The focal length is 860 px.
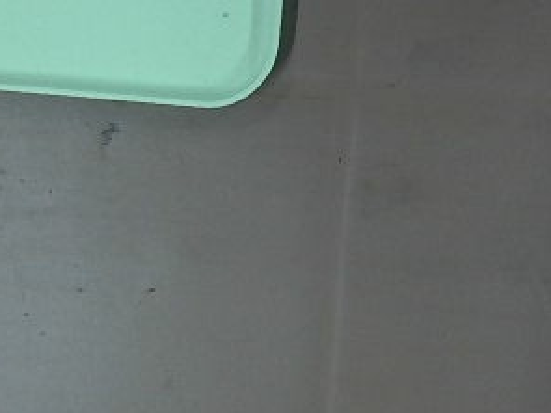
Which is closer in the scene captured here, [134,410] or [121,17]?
[121,17]

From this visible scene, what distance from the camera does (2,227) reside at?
44.4 cm

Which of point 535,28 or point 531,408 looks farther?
point 531,408

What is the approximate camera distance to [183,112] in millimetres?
433

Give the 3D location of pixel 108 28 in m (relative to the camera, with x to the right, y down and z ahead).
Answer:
(-0.081, -0.086, 0.428)

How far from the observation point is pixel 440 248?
44.0 cm

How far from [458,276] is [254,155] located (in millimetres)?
122

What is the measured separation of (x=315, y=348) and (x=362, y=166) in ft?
0.32

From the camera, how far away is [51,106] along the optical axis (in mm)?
435

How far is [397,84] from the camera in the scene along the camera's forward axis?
0.43m

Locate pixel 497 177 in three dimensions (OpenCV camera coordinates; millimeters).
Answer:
(113, -15, 434)

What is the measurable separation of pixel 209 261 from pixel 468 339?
141 mm

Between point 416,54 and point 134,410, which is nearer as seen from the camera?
point 416,54

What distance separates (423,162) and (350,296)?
0.257 feet

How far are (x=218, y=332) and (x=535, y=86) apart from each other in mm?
203

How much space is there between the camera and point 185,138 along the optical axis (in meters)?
0.43

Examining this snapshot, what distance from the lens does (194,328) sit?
1.472 feet

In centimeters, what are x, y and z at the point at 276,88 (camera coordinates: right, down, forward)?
(0.1, -5.8, 43.0)

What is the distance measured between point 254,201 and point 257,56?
72mm

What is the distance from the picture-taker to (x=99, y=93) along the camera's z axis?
426 millimetres

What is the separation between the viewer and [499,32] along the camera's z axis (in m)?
0.42
